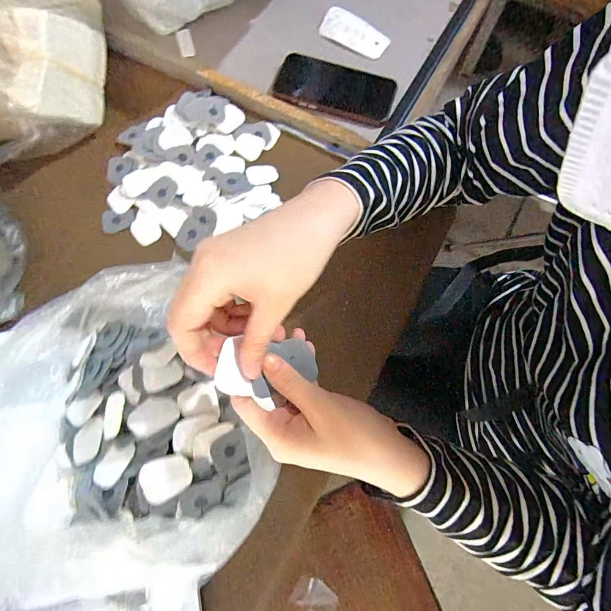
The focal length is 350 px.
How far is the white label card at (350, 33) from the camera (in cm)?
52.3
